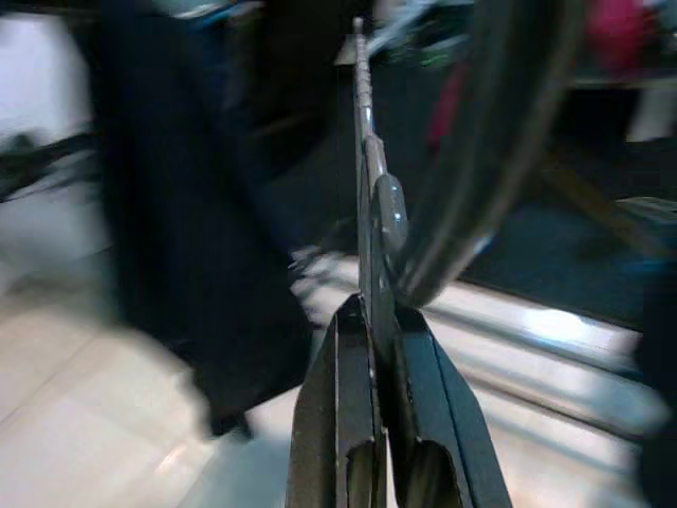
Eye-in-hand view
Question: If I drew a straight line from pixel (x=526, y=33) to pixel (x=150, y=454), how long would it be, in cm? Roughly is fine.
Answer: 102

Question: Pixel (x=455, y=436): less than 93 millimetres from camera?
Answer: Yes.

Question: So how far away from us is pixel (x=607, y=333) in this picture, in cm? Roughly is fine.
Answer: 88

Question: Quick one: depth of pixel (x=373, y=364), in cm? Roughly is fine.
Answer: 7

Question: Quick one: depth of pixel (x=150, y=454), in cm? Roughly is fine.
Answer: 88

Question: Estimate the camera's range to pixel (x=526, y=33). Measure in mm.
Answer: 55

